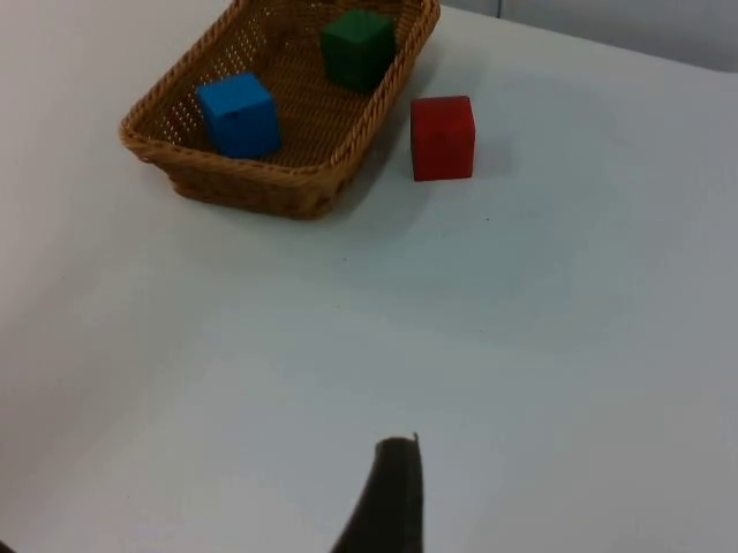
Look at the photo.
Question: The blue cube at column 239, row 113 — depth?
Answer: 56.9cm, roughly.

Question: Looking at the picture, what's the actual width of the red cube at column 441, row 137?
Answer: About 5.0cm.

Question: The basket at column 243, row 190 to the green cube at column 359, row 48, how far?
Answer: I'd say 18.1cm.

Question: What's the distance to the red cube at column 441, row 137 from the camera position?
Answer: I'd say 55.9cm.

